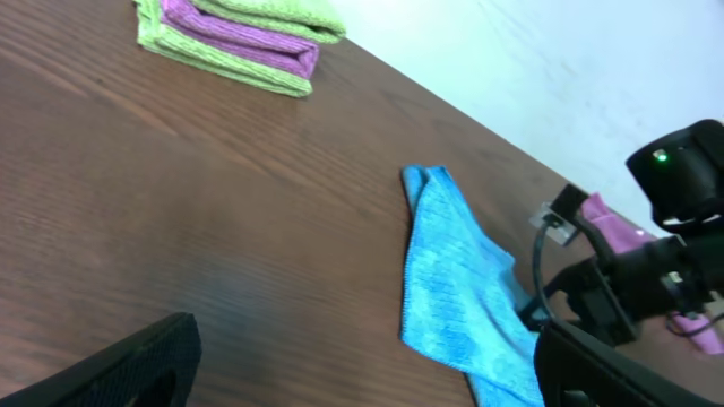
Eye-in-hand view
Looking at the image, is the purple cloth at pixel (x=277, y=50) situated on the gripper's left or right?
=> left
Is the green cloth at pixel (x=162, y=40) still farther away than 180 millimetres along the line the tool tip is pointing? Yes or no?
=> yes
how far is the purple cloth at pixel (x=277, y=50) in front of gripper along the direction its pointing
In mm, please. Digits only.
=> 302
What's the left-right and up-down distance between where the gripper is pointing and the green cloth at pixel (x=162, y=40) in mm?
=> 165 left, then 62 up
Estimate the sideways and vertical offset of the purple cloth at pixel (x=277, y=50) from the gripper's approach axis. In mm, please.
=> 82 left, then 50 up
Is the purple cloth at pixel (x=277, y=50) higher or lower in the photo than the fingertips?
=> higher
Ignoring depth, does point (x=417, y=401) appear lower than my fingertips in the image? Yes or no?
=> yes
